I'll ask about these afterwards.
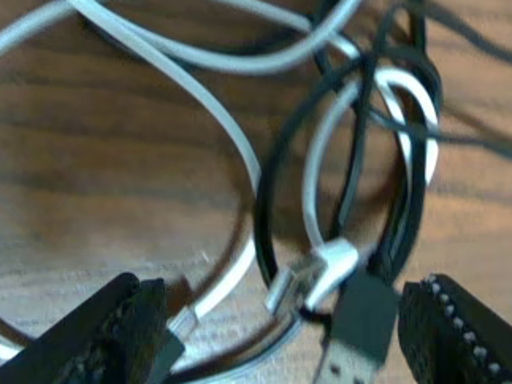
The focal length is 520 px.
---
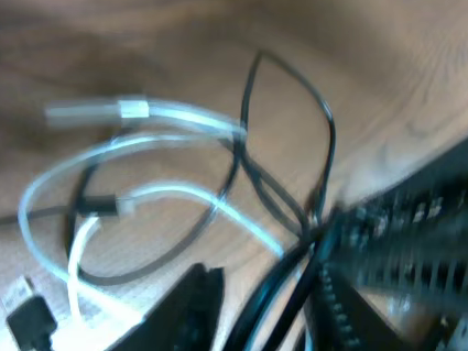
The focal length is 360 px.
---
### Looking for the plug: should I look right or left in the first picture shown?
right

